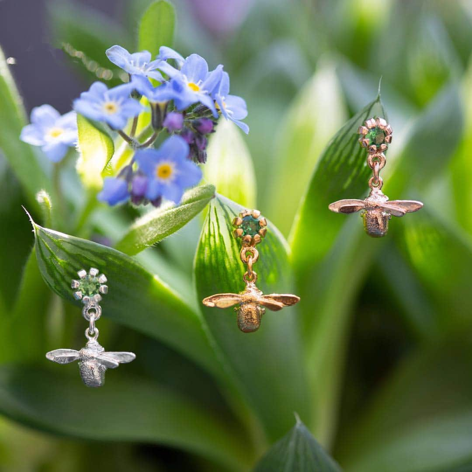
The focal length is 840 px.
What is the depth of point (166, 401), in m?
0.170
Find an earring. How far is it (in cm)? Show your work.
Position in the image: (251, 293)
Edges: (249, 210), (251, 332)
Span in the image = √((251 - 249)² + (332 - 210)²) = 122 px
True span ≈ 1.9 cm
Depth = focal length · true span / span in the image = 840 · 1.9 / 122 = 13.1 cm
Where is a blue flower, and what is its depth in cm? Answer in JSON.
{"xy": [168, 169], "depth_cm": 11.9}
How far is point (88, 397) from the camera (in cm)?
16.1
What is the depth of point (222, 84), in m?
0.128
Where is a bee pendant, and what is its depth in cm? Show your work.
Position in the image: (376, 210)
Edges: (329, 208), (418, 209)
Span in the image = √((418 - 329)² + (209 - 208)²) = 89 px
True span ≈ 1.4 cm
Depth = focal length · true span / span in the image = 840 · 1.4 / 89 = 13.2 cm
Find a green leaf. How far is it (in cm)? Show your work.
Position in the image: (277, 331)
Edges: (217, 195), (285, 431)
Span in the image = √((285 - 217)² + (431 - 195)²) = 246 px
True span ≈ 4.3 cm
Depth = focal length · true span / span in the image = 840 · 4.3 / 246 = 14.7 cm
